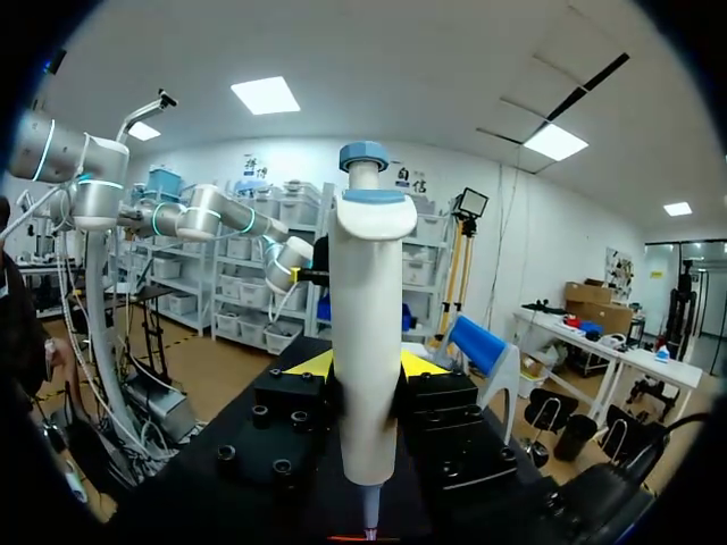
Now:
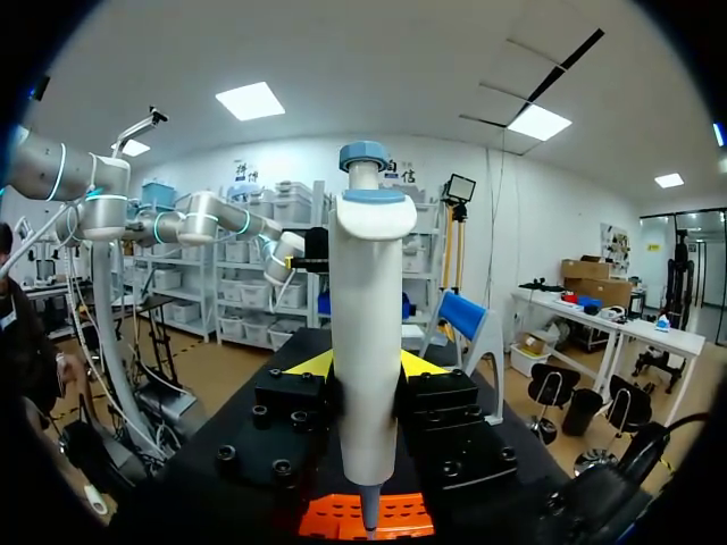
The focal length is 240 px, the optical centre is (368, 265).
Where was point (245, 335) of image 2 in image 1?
[241, 333]
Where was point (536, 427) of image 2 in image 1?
[529, 450]
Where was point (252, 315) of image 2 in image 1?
[249, 313]
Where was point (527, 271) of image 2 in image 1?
[531, 292]
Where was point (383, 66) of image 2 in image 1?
[404, 71]
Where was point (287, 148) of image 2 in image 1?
[299, 147]
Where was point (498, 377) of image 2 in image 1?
[509, 413]
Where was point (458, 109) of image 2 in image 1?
[475, 122]
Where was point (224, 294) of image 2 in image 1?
[222, 290]
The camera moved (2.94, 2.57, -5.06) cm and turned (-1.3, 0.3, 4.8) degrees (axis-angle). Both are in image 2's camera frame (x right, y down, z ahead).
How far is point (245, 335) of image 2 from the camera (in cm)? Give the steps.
In image 1: (241, 333)
Lens distortion: too large to triangulate
Estimated depth ≈ 228.0 cm
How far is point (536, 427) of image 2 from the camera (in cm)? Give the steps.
In image 1: (529, 450)
Lens distortion: too large to triangulate
Estimated depth ≈ 99.3 cm
